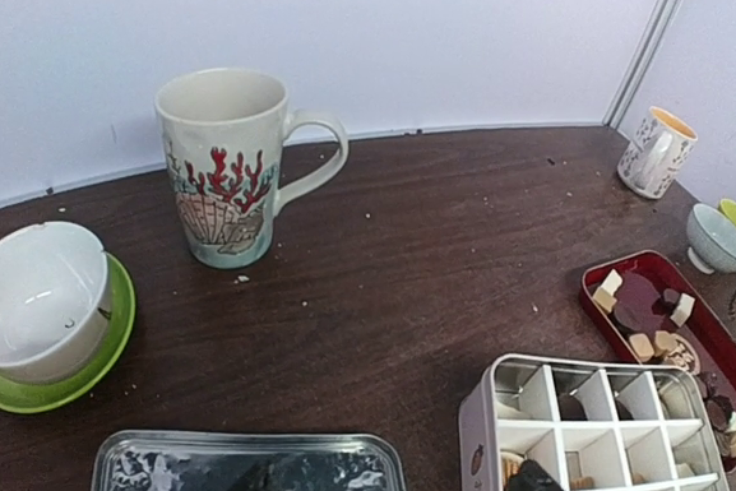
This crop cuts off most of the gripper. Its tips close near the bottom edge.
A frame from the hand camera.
With a tolerance of 5 cm, is the gripper pointed at the patterned mug near (225, 188)? Reply YES or NO. Answer: NO.
To get my fingers lined up with the white divided box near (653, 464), which way and how far do I move sideways in centimeters? Number only. Count right as positive. Answer: 17.6
Camera view: the small cup near (41, 299) left or right of the gripper? Answer: left
Tell me the along-axis distance from the gripper's tips to the small cup near (41, 299). (Unit: centimeters) Number only. Answer: 14.3
Question for the scene: gripper goes 10 cm ahead in its facing direction — is the patterned mug near (225, 188) still beyond it? Reply YES or NO. Answer: YES.
